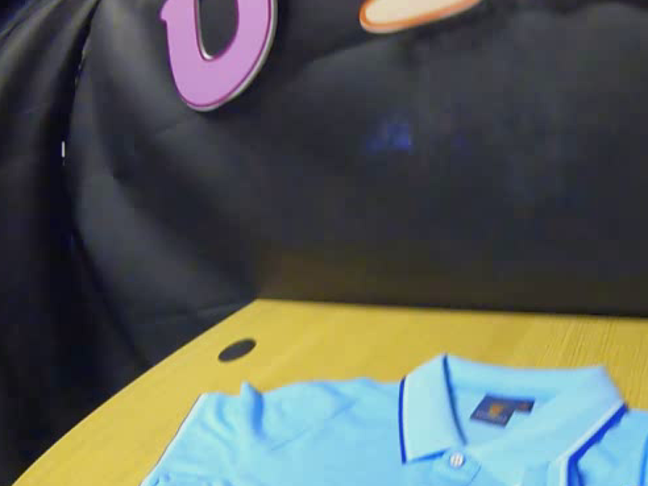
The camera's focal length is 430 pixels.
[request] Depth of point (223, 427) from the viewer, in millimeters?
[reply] Point (223, 427) sits about 365mm away.
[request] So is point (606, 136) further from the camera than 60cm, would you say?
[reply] Nope.
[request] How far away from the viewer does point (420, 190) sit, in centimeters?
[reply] Approximately 40.5cm.
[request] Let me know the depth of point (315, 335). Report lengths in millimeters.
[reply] 507mm.
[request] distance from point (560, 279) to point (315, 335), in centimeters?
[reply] Approximately 29.6cm.
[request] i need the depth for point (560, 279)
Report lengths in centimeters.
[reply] Looks like 34.6cm.
